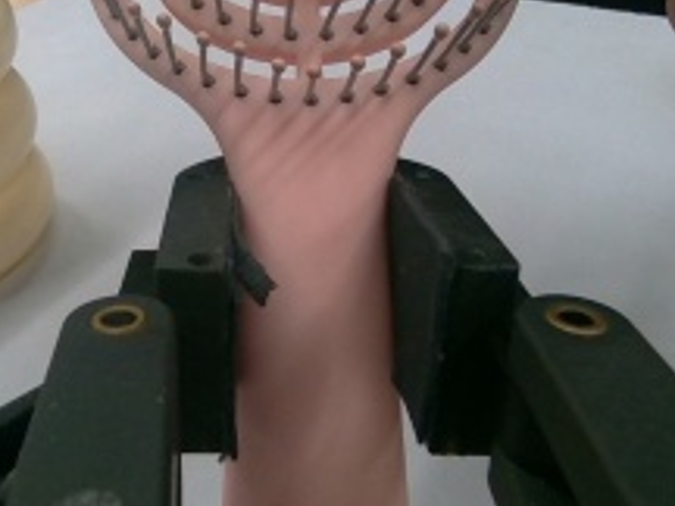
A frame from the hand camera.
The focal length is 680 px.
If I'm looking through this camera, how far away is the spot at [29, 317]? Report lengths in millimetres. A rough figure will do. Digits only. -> 221
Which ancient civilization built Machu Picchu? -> Machu Picchu was built by the Inca in the 15th century.
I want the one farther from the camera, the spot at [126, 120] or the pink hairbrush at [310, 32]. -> spot at [126, 120]
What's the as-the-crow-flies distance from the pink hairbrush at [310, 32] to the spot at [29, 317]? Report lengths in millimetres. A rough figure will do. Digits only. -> 173
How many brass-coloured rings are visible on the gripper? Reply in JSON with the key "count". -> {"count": 2}
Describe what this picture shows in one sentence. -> A dark gripper has its two jaws on either side of the handle of a pink hairbrush, above a pale surface, with a cream-coloured ridged object partly in view at the left.
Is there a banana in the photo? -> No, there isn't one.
